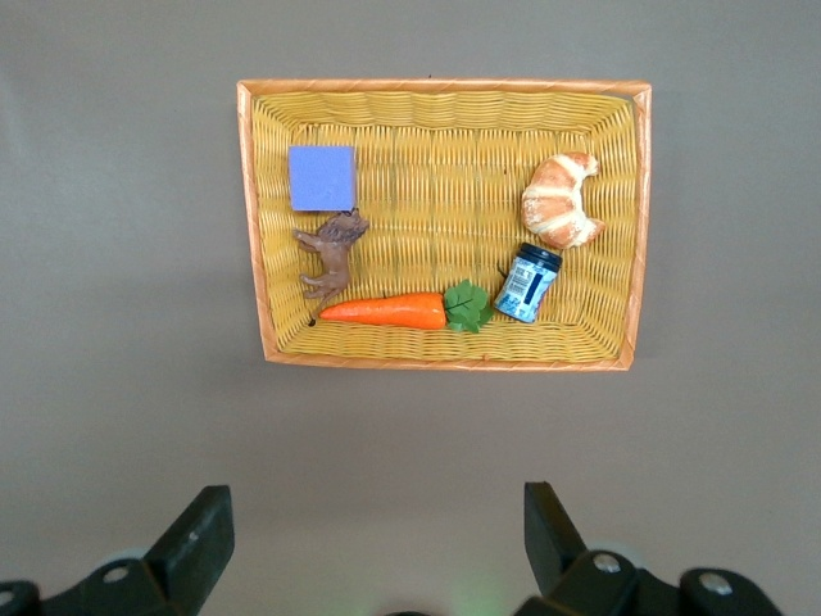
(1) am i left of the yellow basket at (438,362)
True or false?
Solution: true
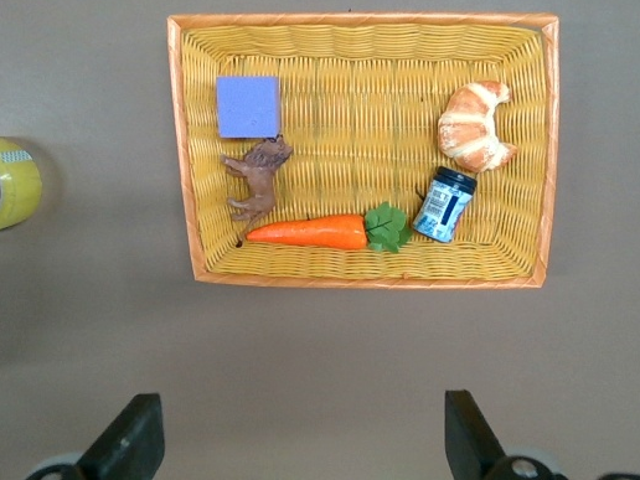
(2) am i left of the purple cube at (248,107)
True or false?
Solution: false
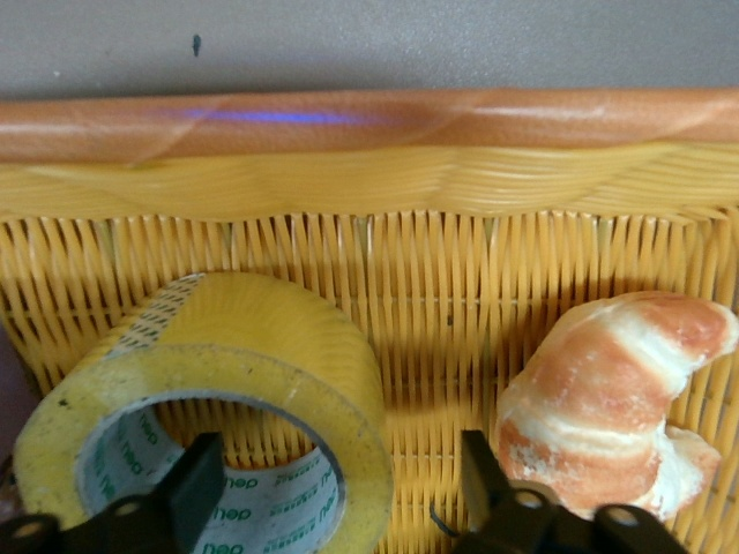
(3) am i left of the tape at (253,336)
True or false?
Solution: false
